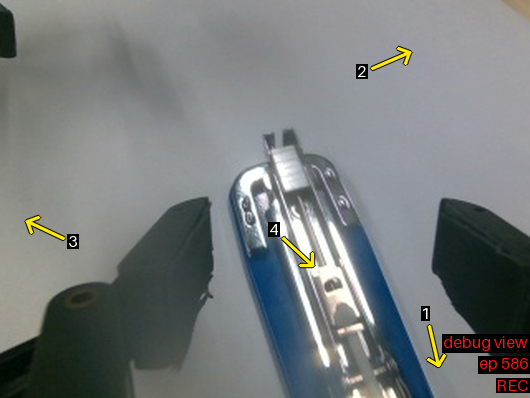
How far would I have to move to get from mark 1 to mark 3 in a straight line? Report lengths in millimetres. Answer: 207
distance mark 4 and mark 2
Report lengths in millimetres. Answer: 199
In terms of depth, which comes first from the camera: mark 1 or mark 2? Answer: mark 1
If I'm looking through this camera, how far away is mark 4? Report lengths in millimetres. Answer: 136
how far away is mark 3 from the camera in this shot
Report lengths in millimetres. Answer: 194
